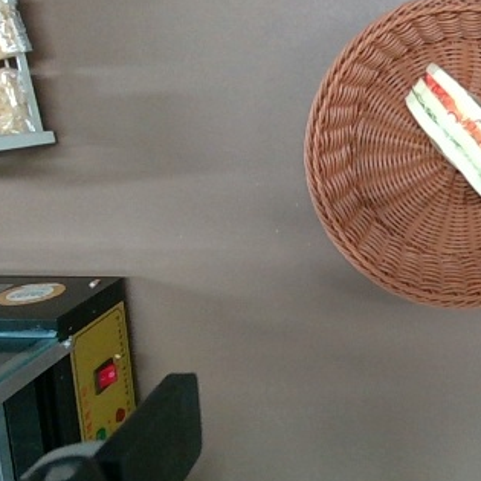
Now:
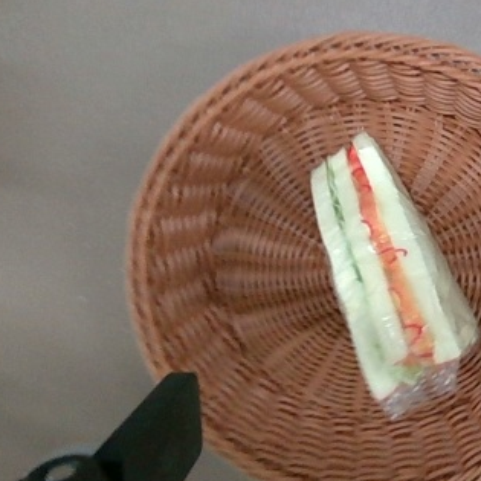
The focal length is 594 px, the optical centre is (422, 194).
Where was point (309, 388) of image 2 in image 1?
[439, 244]
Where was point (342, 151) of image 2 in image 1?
[420, 80]
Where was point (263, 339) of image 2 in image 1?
[401, 220]
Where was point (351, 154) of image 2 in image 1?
[428, 79]
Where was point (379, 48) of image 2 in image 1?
[427, 6]
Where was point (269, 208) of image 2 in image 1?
[383, 132]
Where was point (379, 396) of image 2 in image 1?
out of view
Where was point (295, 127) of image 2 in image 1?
[384, 76]
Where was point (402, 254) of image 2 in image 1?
[479, 122]
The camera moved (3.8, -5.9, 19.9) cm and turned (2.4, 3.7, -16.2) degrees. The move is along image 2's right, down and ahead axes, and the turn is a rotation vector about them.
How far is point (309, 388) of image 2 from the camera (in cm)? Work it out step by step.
Same point in image 1: (439, 244)
Lens distortion: small
Corrected for the turn = (439, 244) rotated by (-2.4, -3.7, 16.2) degrees = (383, 266)
Shift in y = 266 − 388 = -122 px
Pixels from centre = 266 − 194 = 72 px
Depth = (focal length × move down − pixels from centre × move ahead) ÷ shift = (594 × (-5.9) − 72 × 19.9) ÷ (-122) = (-3504.6 − 1432.8) ÷ (-122) = -4937.4 ÷ (-122) = 40.5 cm
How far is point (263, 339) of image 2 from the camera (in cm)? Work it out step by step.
Same point in image 1: (401, 220)
Lens distortion: small
Corrected for the turn = (401, 220) rotated by (-2.4, -3.7, 16.2) degrees = (353, 232)
Shift in y = 232 − 339 = -107 px
Pixels from centre = 232 − 194 = 38 px
Depth = (focal length × move down − pixels from centre × move ahead) ÷ shift = (594 × (-5.9) − 38 × 19.9) ÷ (-107) = (-3504.6 − 756.2) ÷ (-107) = -4260.8 ÷ (-107) = 39.8 cm
